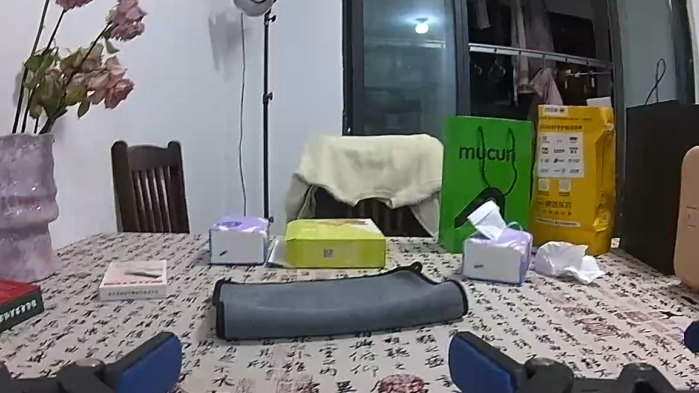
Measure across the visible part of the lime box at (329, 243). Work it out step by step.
Real size: about 17.1 cm
Edge pixels: (284, 243), (386, 243)
Size in the image = 386 - 284 = 102 px
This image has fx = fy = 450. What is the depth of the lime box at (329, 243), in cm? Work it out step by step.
Distance = focal length * real size / size in the image = 450 * 17.1 / 102 = 75.4 cm
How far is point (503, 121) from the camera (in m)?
0.826
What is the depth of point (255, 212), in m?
2.104
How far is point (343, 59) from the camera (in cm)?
220.1
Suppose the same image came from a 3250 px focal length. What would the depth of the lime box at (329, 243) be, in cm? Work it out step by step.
Distance = focal length * real size / size in the image = 3250 * 17.1 / 102 = 544.9 cm
